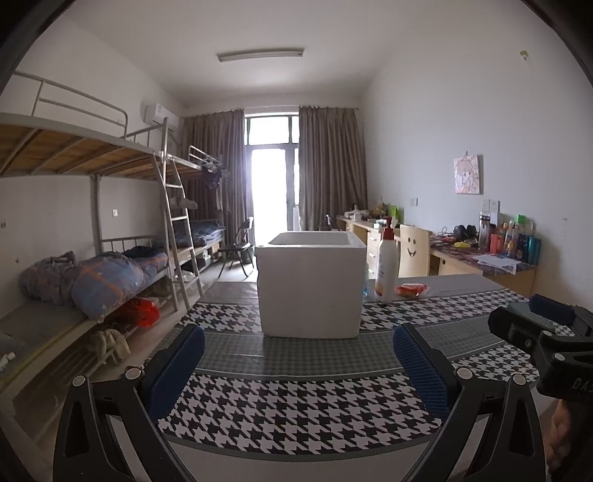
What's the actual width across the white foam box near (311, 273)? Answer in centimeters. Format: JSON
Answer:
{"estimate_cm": 16.7}
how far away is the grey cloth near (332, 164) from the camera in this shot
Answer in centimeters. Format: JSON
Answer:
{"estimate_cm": 369.6}
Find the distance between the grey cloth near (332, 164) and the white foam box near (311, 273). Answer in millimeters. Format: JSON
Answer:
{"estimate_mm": 3778}
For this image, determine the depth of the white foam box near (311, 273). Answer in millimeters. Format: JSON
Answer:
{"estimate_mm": 345}
